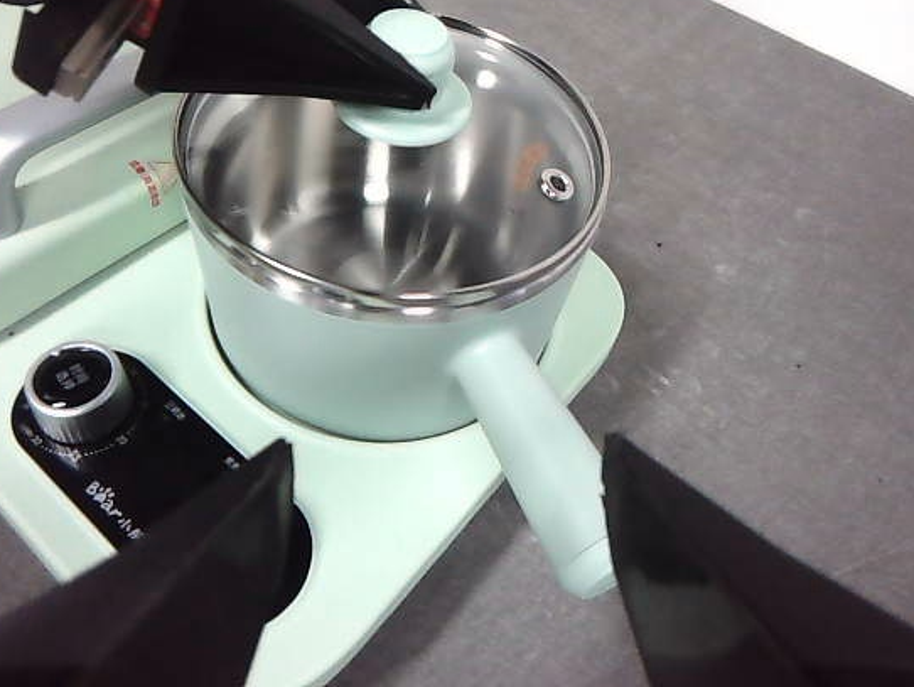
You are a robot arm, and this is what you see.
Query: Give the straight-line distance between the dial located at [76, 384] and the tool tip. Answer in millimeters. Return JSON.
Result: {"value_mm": 203}
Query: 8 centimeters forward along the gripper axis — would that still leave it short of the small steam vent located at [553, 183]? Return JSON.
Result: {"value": true}
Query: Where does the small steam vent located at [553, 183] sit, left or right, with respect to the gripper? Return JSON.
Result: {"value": "right"}
